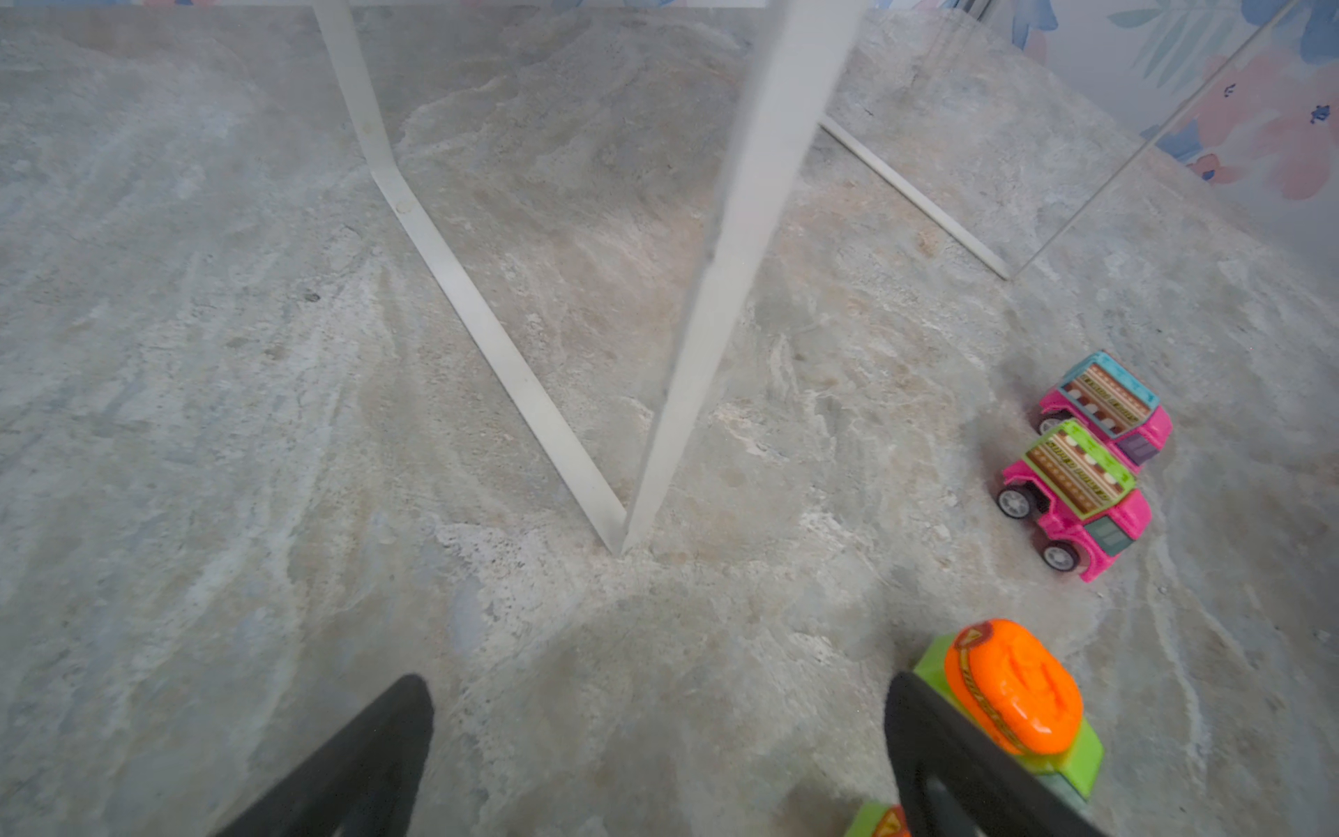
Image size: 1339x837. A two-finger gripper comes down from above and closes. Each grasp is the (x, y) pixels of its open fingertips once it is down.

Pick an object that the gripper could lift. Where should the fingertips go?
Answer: [[962, 429], [1142, 609]]

